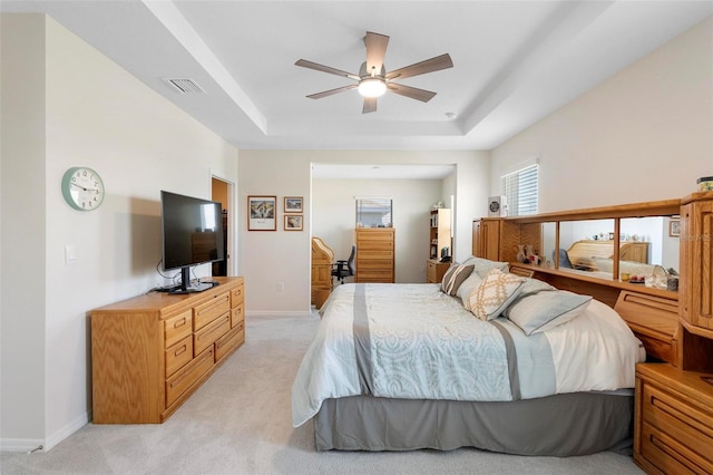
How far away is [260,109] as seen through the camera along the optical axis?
372cm

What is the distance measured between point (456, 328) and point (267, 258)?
3473mm

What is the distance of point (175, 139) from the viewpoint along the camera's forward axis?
3.12m

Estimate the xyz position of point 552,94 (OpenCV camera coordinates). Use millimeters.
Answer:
(1723, -1262, 2742)

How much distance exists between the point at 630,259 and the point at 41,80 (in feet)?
12.7

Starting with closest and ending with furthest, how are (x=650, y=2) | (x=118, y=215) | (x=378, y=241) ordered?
1. (x=650, y=2)
2. (x=118, y=215)
3. (x=378, y=241)

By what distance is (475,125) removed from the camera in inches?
142

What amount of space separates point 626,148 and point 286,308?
430cm

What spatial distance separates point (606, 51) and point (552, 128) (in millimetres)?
1165

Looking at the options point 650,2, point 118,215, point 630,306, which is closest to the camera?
point 650,2

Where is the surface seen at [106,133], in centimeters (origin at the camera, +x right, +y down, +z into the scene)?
(-181, -75, 225)

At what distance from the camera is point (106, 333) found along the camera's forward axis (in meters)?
2.06

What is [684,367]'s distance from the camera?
1.59 meters

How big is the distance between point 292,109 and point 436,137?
185cm

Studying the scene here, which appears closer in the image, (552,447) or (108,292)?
(552,447)

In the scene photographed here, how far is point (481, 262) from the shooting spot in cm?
307

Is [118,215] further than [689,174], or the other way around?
[118,215]

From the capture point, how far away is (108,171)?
229 centimetres

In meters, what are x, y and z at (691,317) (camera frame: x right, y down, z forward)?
(1.57, 0.37, 1.46)

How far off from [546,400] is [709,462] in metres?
0.62

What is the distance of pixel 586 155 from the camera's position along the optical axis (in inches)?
107

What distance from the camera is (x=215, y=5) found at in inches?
76.5

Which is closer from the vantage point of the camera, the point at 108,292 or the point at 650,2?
the point at 650,2
